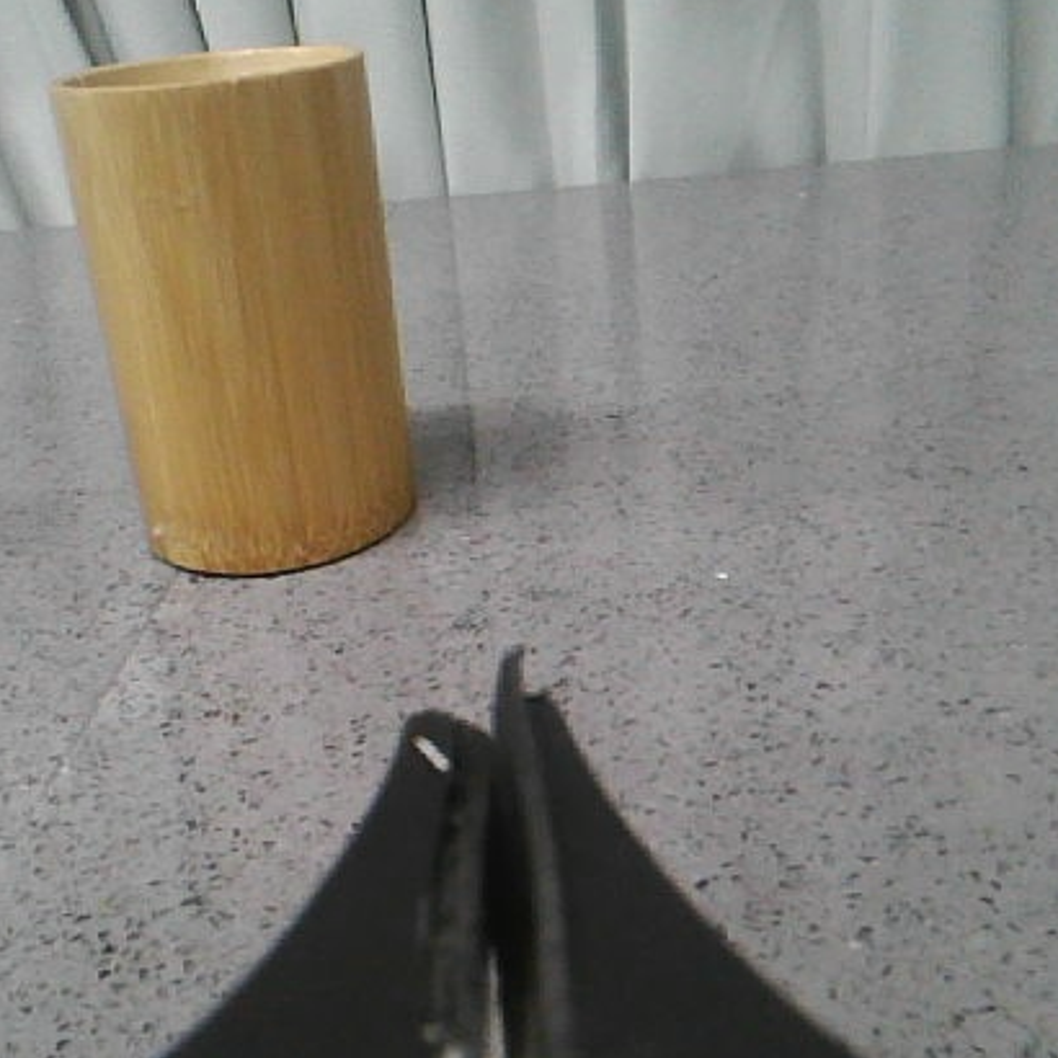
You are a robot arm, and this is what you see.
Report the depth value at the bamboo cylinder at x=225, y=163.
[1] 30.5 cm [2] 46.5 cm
1
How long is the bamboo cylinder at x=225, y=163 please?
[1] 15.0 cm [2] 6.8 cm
1
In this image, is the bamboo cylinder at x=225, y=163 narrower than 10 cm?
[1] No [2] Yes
2
